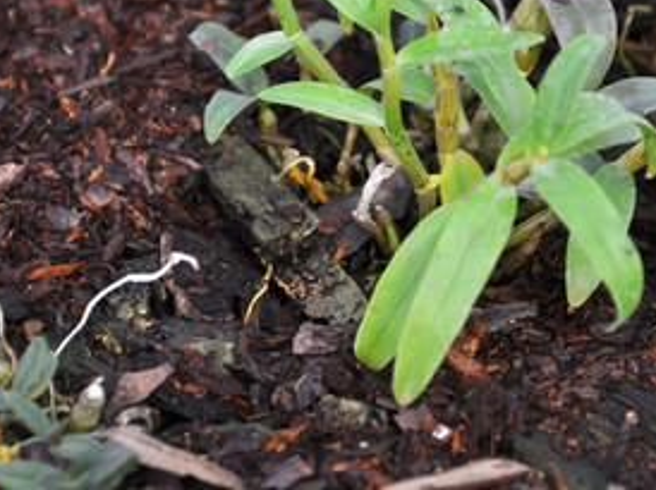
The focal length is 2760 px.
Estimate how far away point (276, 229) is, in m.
0.832
